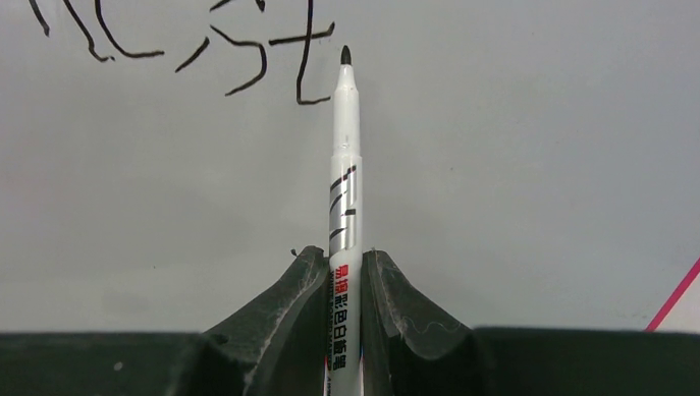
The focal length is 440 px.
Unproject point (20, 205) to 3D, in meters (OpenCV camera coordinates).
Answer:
(-0.138, 0.003, 0.185)

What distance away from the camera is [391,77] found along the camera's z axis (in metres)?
0.16

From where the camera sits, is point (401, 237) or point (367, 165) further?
point (401, 237)

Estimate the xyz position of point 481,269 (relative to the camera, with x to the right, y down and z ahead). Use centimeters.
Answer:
(6.8, 3.7, 22.8)

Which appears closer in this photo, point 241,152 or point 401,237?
point 241,152

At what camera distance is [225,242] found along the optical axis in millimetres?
206

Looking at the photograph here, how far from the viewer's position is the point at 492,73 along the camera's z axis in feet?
0.53

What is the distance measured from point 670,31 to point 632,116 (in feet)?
0.11

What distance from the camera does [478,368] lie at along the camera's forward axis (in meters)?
0.03

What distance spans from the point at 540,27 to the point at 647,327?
222mm

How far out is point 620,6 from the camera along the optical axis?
0.492ft

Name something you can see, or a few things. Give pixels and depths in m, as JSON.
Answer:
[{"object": "marker", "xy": [344, 163], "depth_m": 0.131}]

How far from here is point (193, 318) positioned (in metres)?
0.24

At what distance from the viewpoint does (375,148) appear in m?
0.18

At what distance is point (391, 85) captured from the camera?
16.3cm

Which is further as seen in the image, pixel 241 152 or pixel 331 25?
pixel 241 152

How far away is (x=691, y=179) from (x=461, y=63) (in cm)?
12.8

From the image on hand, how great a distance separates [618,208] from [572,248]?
0.03m
